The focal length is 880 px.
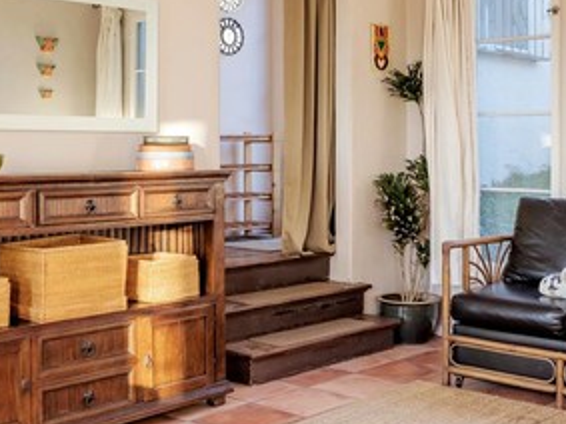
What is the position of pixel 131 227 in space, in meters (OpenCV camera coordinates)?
(-0.65, 0.06, 3.96)

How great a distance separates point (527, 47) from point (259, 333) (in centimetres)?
229

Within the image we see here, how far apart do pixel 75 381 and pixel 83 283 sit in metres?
0.39

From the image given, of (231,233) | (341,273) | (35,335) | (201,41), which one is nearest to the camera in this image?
(35,335)

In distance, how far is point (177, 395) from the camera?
3986 mm

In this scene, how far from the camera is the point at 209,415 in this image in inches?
159

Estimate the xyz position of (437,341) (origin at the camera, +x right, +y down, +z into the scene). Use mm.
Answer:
(948, 792, 5387)

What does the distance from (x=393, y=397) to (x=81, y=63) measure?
6.93 ft

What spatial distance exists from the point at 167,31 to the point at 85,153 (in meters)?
0.75

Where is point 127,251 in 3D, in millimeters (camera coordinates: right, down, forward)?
(-661, 164, 3928)

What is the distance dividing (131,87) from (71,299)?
115 centimetres

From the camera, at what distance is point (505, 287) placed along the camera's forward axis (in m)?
4.32

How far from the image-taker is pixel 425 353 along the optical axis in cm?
508

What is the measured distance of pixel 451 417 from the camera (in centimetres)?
382

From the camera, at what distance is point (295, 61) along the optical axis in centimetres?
567

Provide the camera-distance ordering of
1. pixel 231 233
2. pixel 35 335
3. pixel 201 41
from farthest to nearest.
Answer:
pixel 231 233
pixel 201 41
pixel 35 335

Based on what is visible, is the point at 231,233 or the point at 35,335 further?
the point at 231,233

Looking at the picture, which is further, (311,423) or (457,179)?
(457,179)

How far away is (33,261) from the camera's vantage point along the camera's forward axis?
141 inches

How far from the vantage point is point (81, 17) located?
412 cm

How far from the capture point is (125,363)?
3824 mm

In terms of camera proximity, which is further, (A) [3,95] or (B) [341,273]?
(B) [341,273]

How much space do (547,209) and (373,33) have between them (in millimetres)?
1696
